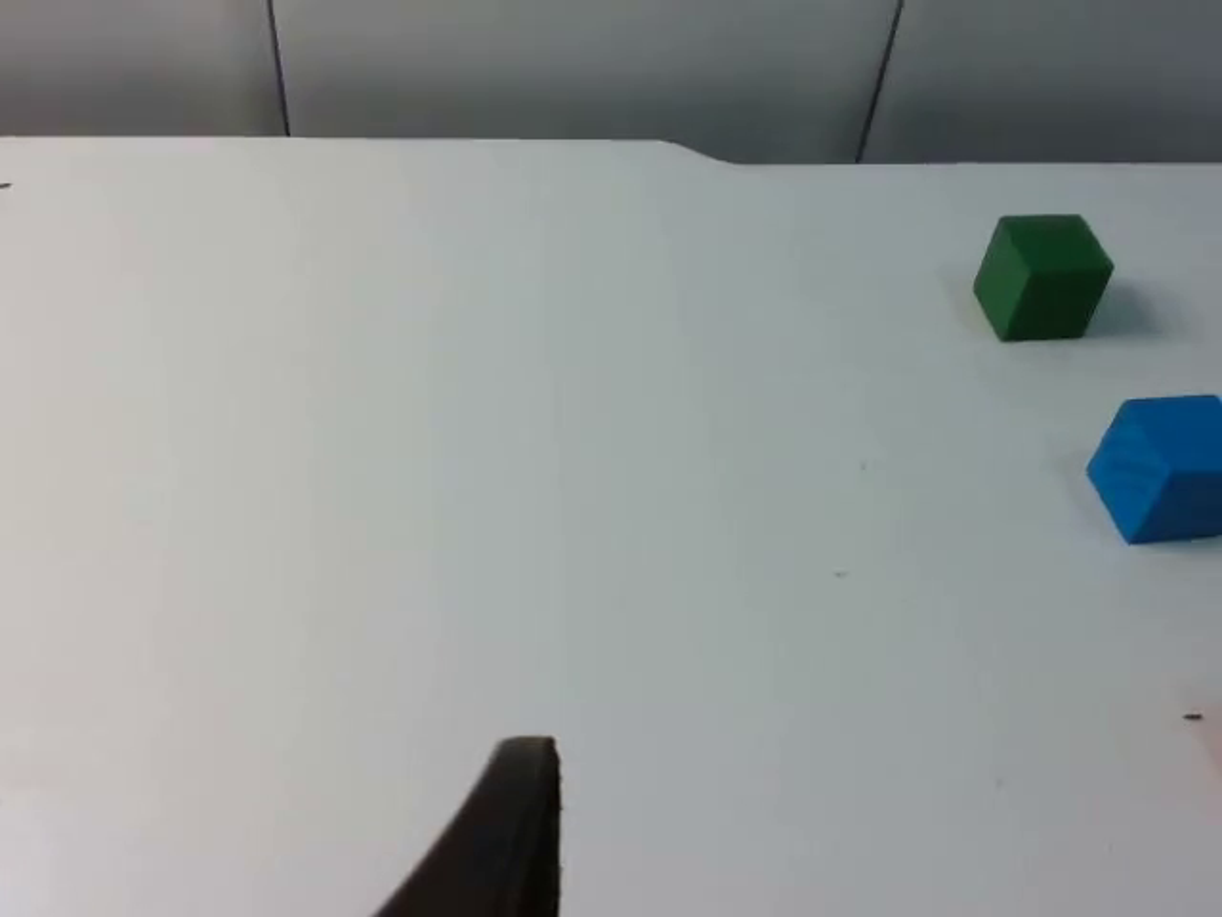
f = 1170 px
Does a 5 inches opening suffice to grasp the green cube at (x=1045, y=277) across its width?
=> yes
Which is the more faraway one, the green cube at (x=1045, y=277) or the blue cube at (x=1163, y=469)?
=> the green cube
